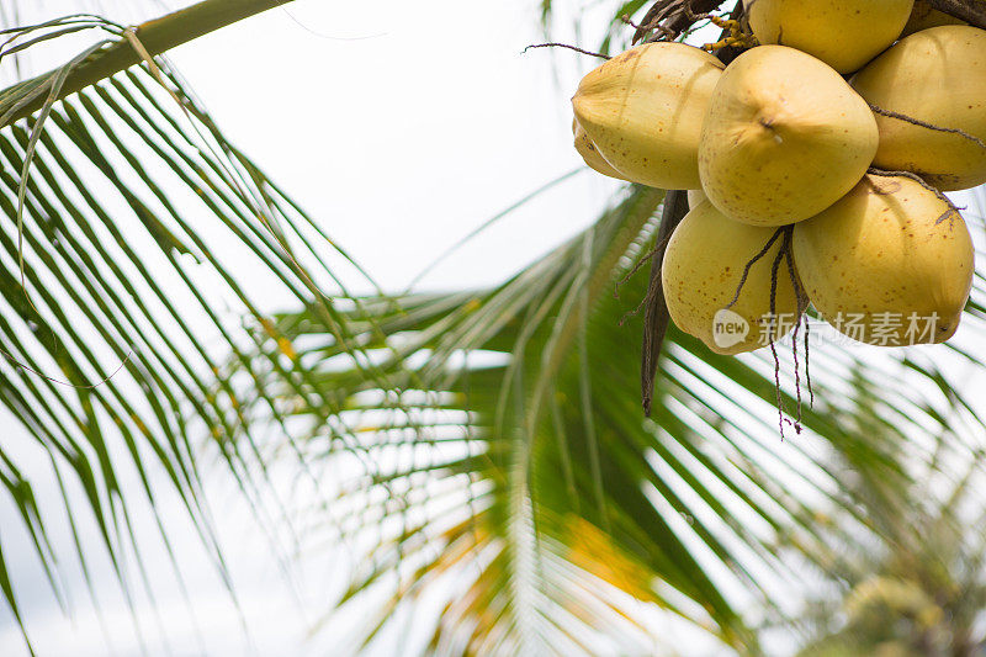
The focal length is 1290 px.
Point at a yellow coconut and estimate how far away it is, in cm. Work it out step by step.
Position in the image: (888, 263)
Edge pixels: (795, 226), (968, 297)
Size in the image = √((968 − 795)² + (297 − 226)²) = 187 px
Actual size ≈ 16.7 cm
Depth = focal length × actual size ÷ size in the image = 1290 × 16.7 ÷ 187 = 115.2 cm
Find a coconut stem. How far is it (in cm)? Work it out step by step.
Position in the image: (657, 296)
Edge pixels: (645, 412), (674, 190)
Size in the image = √((674 − 645)² + (412 − 190)²) = 224 px
Actual size ≈ 23.7 cm
Depth = focal length × actual size ÷ size in the image = 1290 × 23.7 ÷ 224 = 136.5 cm
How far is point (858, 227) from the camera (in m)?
1.152
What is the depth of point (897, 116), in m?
1.176
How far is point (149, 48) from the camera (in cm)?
141.4
